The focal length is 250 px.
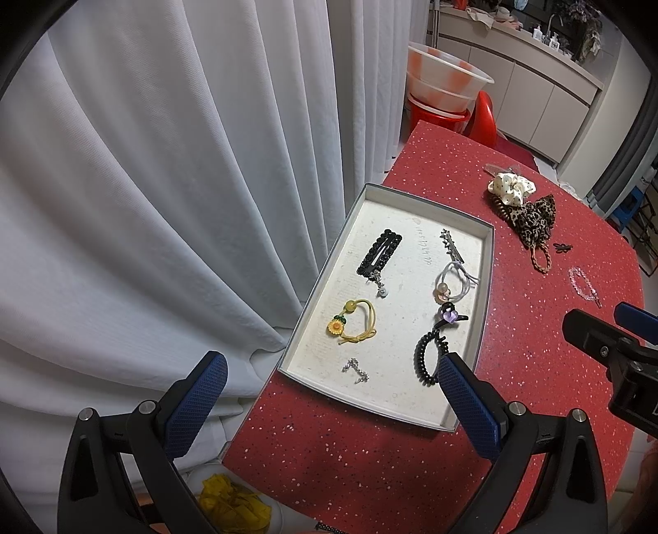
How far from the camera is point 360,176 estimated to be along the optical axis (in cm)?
78.7

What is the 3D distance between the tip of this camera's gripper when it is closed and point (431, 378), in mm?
200

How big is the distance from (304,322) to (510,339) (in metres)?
0.29

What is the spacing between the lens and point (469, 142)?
46.8 centimetres

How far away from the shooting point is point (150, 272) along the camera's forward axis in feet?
0.99

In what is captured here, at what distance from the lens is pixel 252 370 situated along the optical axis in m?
0.82

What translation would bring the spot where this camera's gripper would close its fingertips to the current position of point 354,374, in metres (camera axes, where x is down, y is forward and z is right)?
(0.075, 0.155, 0.028)

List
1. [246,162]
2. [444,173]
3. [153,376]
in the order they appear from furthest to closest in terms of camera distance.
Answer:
[444,173]
[246,162]
[153,376]

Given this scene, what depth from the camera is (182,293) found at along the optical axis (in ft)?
1.22

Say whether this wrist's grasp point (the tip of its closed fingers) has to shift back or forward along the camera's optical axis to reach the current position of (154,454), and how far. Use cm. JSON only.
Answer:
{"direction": "back", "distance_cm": 8.6}

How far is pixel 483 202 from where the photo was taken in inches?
15.18

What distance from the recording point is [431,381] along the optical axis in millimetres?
270

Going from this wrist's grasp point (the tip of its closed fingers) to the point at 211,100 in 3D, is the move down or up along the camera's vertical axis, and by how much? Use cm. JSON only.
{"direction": "up", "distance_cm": 23.5}

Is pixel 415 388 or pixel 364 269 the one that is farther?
pixel 364 269

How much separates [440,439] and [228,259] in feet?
1.45

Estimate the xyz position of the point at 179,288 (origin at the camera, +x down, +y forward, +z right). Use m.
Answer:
(0.012, 0.353, -0.240)

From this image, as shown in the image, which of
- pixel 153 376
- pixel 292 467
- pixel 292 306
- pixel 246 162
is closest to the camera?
pixel 292 467

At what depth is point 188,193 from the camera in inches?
11.33

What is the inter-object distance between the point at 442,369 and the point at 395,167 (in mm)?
415

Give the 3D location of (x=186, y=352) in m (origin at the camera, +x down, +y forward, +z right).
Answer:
(0.140, 0.425, -0.284)

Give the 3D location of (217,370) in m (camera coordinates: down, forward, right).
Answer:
(0.039, 0.098, -0.050)

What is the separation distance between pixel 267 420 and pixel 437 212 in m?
0.37

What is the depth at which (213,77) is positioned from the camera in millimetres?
209

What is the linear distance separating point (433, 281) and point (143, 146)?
401mm

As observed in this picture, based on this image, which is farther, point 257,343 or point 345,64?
point 257,343

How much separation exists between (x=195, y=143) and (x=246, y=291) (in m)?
0.37
